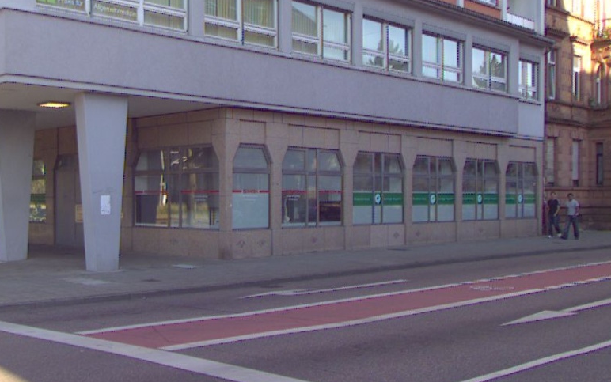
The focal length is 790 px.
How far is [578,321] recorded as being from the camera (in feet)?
36.9

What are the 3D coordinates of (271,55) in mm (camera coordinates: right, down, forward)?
(-984, -3548, 21680)

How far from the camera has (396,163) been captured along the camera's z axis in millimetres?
27930

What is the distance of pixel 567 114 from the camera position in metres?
37.0

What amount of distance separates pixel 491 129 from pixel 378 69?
327 inches

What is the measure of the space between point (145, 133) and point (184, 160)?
1.82 m

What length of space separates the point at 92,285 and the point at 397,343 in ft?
24.6

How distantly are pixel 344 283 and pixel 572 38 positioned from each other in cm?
2556

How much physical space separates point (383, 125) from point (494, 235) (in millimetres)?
7969

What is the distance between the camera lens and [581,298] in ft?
45.4

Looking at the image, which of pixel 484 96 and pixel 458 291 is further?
pixel 484 96

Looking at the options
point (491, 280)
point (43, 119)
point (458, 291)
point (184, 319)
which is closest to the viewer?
point (184, 319)

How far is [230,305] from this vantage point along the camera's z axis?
12946 millimetres

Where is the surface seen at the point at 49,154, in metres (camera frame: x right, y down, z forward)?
(-8.77, -1.24, 26.00)

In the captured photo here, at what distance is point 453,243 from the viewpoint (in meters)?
27.3

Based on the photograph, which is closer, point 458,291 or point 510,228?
point 458,291

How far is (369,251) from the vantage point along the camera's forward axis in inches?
913

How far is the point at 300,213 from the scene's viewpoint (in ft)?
78.8

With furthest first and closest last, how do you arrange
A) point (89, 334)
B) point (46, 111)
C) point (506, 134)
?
1. point (506, 134)
2. point (46, 111)
3. point (89, 334)

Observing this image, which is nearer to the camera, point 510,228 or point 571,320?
point 571,320

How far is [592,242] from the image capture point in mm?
30562

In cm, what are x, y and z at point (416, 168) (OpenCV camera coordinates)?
(368, -74, 2827)

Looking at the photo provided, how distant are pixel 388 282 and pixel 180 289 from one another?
434 cm
